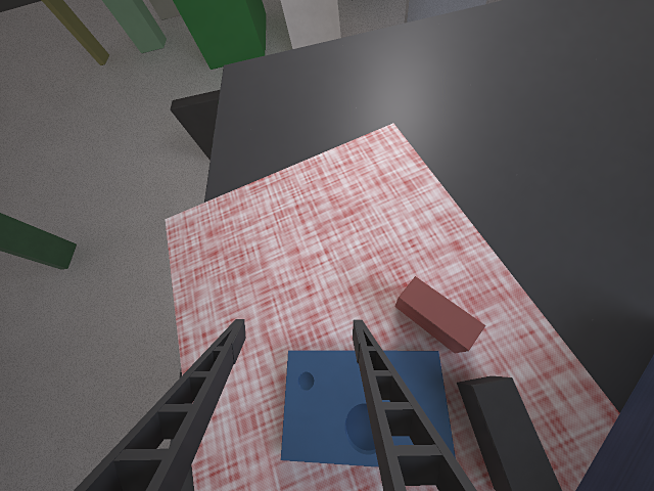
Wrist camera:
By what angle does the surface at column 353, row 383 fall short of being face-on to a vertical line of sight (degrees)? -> around 0°
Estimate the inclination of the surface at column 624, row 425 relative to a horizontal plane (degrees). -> around 90°
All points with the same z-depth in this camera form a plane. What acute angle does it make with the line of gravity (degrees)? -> around 64°
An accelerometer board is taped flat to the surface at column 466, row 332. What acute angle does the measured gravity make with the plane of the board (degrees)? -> around 90°
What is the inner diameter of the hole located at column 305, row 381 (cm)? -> around 1.3 centimetres
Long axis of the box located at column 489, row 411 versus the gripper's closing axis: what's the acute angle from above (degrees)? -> around 80°
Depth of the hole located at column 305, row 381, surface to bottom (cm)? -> around 0.3 centimetres
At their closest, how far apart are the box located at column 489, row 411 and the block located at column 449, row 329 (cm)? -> around 2.0 centimetres
